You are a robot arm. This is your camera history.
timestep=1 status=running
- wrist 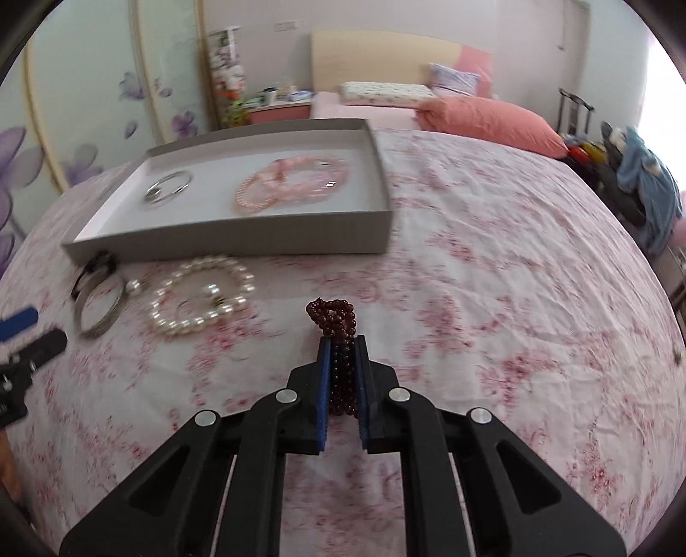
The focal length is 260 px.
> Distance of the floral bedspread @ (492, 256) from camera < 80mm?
no
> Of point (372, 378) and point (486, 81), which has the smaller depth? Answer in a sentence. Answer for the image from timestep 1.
It looks like point (372, 378) is nearer.
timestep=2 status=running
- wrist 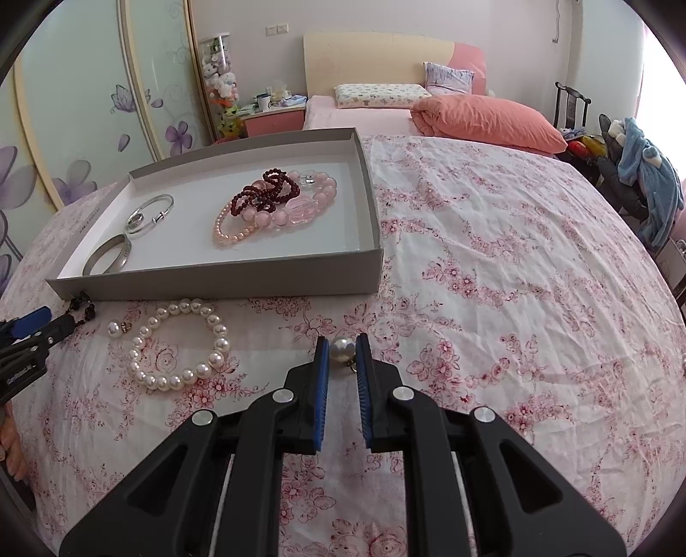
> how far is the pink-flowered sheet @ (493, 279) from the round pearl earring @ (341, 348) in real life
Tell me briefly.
Around 113mm.
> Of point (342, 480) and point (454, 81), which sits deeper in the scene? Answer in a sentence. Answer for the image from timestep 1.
I think point (454, 81).
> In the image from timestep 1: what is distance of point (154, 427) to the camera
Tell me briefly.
Looks like 97mm.
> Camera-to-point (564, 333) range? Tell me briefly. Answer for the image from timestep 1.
Estimated at 129mm.
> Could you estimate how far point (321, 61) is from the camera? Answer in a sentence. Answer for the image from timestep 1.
Point (321, 61) sits about 1504mm away.
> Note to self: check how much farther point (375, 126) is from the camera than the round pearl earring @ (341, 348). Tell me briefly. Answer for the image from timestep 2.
Looks like 1070mm.
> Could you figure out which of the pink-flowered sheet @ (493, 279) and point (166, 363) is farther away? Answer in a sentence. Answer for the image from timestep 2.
The pink-flowered sheet @ (493, 279), it's more distant.
